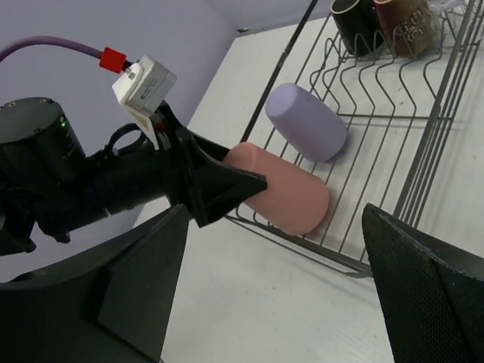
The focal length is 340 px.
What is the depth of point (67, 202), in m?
0.280
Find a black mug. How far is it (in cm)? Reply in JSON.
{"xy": [356, 21], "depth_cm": 49.3}
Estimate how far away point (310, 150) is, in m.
0.470
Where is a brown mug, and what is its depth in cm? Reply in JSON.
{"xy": [404, 15], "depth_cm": 42.9}
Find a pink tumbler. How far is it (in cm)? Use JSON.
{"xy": [283, 194], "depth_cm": 39.5}
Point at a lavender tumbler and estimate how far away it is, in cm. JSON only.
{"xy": [306, 122], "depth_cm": 43.4}
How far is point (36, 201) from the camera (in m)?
0.272
